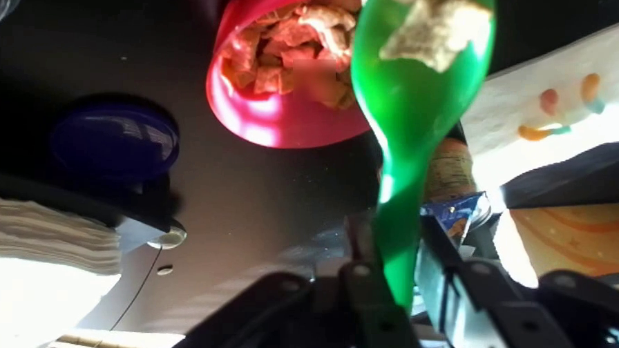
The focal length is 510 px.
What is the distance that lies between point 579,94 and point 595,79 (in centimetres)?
1.7

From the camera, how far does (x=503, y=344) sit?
0.304ft

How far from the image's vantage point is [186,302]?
67.0cm

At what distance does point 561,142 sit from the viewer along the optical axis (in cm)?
46.0

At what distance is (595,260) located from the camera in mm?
554

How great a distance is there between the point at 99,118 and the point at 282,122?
0.12 meters

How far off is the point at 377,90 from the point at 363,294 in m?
0.06

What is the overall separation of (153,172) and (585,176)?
17.45 inches

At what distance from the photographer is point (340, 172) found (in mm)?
455

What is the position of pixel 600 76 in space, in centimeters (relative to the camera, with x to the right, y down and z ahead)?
(22.1, -7.4, 39.0)

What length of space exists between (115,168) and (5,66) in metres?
0.11

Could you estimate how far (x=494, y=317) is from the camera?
99 millimetres

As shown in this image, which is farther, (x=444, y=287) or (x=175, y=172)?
(x=175, y=172)

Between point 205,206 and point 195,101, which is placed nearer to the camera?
point 195,101

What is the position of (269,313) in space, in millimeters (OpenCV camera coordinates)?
(-9, 30, 107)

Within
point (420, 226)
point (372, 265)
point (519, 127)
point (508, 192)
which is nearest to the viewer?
point (372, 265)

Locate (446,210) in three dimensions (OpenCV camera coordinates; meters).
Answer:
(0.105, 0.028, 0.391)

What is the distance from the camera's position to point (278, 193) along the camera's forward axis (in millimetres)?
471

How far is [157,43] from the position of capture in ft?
0.98

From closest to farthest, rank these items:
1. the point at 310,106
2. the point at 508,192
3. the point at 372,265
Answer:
the point at 372,265
the point at 310,106
the point at 508,192

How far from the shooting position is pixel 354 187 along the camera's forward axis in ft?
1.59

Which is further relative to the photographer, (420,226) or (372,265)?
(420,226)
